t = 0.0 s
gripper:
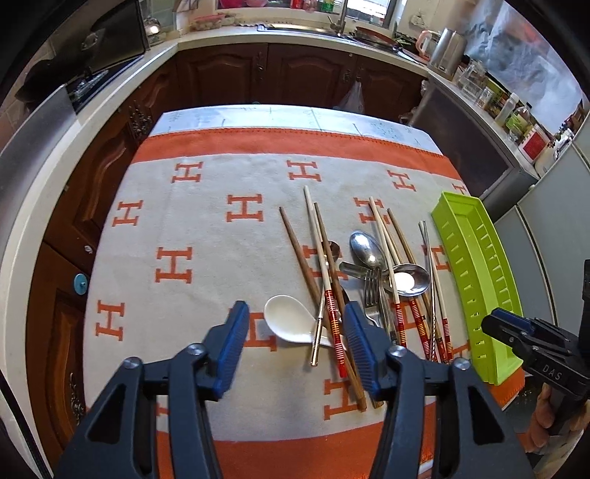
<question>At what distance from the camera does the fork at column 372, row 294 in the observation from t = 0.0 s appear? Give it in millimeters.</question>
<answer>242</answer>
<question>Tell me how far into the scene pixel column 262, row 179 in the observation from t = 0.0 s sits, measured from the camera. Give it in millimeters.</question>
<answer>307</answer>
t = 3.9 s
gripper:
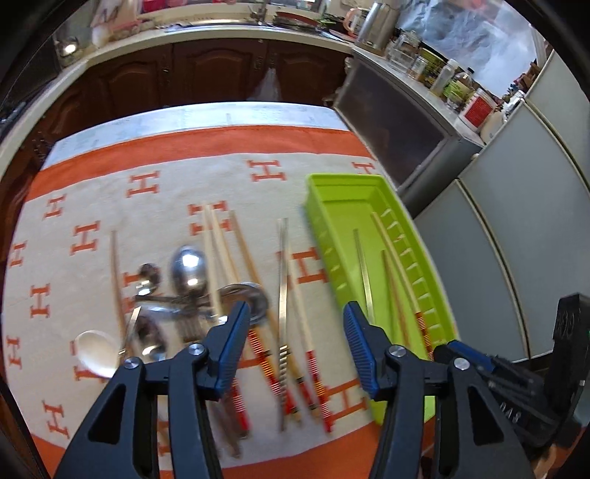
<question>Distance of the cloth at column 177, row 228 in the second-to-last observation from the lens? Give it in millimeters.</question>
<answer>255</answer>
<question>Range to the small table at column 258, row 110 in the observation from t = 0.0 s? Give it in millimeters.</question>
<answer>405</answer>
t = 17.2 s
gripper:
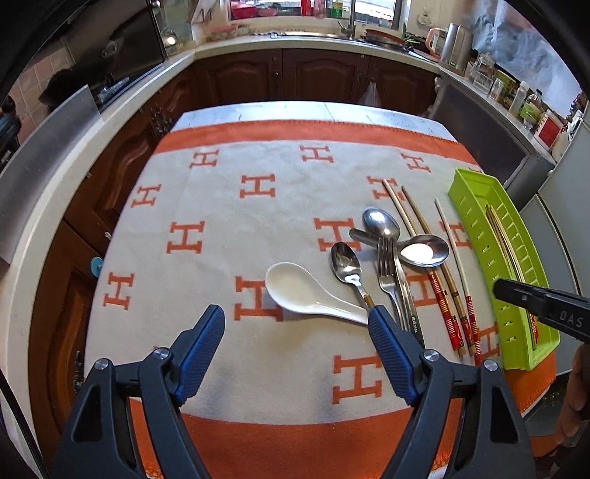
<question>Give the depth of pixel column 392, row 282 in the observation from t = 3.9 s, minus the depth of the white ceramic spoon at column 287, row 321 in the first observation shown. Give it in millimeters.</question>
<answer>55</answer>
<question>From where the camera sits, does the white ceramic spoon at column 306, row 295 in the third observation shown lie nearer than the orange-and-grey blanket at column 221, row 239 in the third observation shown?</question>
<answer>yep</answer>
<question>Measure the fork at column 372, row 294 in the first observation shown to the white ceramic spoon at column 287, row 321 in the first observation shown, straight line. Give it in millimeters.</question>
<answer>102</answer>
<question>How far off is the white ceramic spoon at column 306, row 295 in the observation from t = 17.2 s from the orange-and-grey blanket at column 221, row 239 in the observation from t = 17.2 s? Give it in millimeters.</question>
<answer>113</answer>
